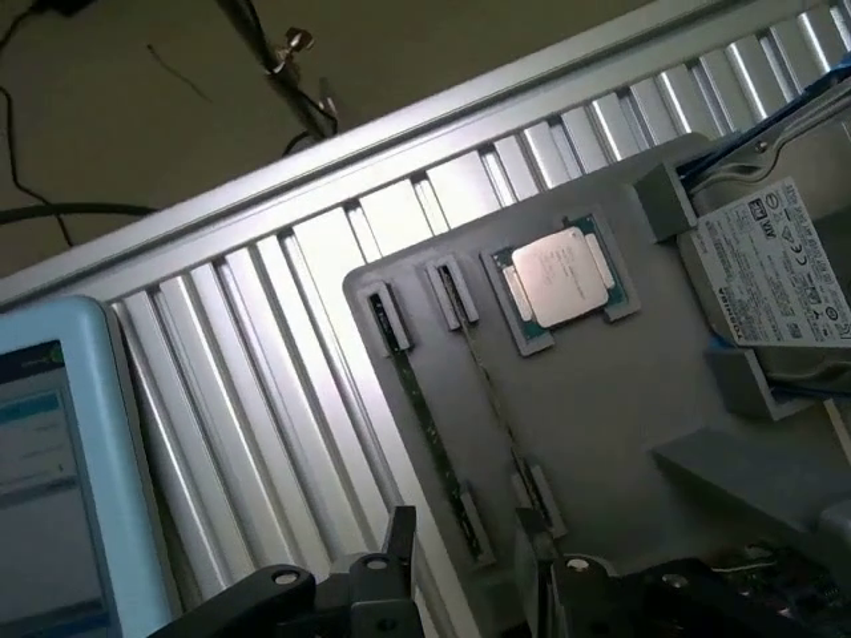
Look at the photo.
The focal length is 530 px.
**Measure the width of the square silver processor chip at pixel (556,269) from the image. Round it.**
About 4 centimetres, judging by the image.

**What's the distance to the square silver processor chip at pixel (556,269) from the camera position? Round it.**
It's roughly 26 centimetres from the lens.

